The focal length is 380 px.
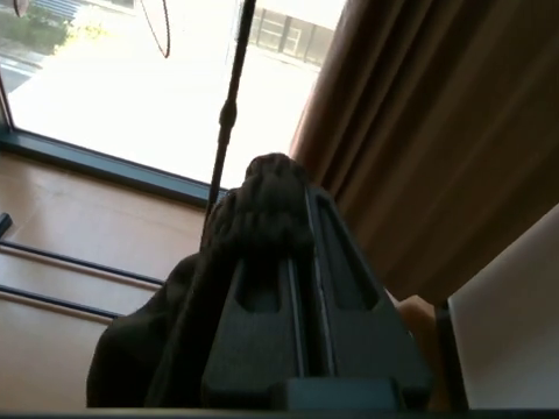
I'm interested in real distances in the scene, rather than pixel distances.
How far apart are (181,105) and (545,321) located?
4.578 feet

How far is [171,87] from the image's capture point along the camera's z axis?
137.1 cm

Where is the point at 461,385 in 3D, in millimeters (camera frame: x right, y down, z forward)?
(643, 625, 1340)

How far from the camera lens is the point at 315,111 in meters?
1.068

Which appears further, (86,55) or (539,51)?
(86,55)

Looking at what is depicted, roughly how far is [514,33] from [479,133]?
0.261 m

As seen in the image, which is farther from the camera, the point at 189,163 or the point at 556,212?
the point at 189,163

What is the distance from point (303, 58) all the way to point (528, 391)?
1.210 m

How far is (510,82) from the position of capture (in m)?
0.974

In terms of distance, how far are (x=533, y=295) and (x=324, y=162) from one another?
0.775 meters

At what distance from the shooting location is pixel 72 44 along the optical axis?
51.54 inches

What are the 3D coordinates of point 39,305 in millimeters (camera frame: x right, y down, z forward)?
(-769, 307, 1155)

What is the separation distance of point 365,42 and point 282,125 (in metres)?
0.511

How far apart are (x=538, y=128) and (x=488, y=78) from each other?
8.75 inches

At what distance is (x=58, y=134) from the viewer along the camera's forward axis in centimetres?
157.6

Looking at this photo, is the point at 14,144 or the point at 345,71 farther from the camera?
the point at 14,144

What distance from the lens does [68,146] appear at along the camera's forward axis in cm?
155.8

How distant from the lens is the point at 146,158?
5.272 ft

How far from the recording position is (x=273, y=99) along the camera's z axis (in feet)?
4.402

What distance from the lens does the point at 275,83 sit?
1.296m

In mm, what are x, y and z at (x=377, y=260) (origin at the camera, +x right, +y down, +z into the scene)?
(363, 188, 1409)
